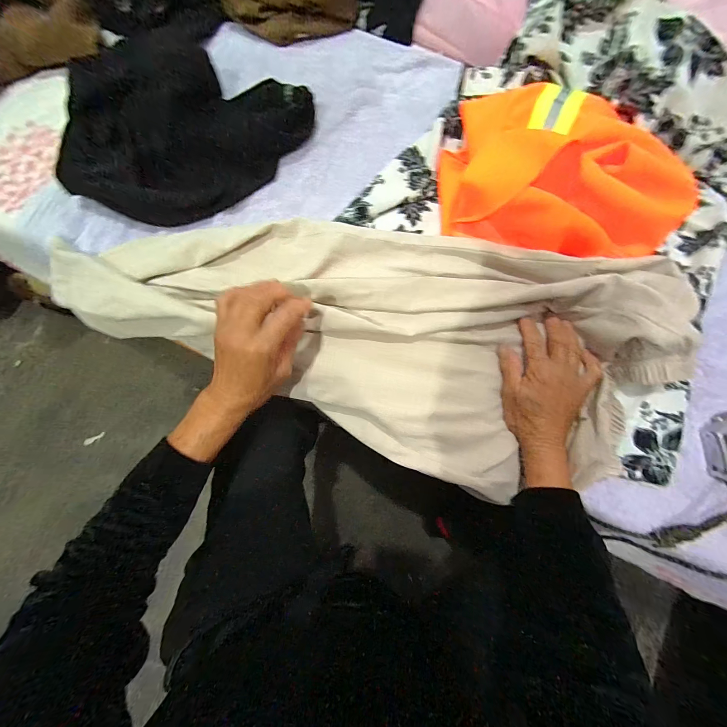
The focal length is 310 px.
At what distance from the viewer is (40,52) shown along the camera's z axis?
46.5 cm

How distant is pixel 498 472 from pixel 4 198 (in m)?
0.74

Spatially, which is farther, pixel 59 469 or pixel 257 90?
pixel 59 469

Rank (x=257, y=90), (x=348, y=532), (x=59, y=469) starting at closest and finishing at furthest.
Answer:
(x=257, y=90), (x=348, y=532), (x=59, y=469)

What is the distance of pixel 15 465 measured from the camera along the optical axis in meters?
0.90

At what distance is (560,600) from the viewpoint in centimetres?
67.4

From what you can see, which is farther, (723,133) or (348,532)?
(348,532)

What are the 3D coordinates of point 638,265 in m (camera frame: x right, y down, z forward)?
(0.321, -0.114, 0.359)

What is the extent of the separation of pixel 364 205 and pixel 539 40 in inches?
12.13

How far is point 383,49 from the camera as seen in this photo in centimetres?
48.9

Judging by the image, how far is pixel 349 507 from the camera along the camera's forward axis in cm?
84.6

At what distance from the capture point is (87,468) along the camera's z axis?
0.92m

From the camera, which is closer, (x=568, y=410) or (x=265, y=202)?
(x=568, y=410)

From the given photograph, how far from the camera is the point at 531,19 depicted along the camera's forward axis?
1.306 feet

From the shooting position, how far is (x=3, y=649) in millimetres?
232

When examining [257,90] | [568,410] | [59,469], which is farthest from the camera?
[59,469]

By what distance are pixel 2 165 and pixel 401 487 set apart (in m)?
0.96

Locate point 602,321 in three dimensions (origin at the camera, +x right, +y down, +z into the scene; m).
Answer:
(0.281, -0.050, 0.362)

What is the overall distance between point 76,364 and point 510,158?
1242 mm

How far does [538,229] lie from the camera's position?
356 millimetres

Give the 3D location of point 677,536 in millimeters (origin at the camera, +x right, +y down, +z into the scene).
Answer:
(351, 193, 345)

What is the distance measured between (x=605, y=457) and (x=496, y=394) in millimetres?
127

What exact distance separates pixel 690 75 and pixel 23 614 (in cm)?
90.4
